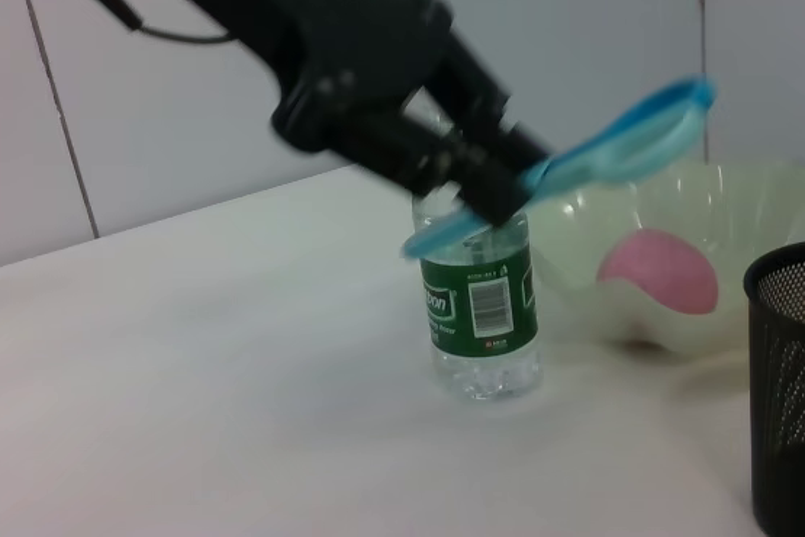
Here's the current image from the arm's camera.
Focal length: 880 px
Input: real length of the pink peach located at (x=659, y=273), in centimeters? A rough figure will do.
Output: It's 6 cm long.
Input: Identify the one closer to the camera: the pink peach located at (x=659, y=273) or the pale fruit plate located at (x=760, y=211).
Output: I'd say the pink peach.
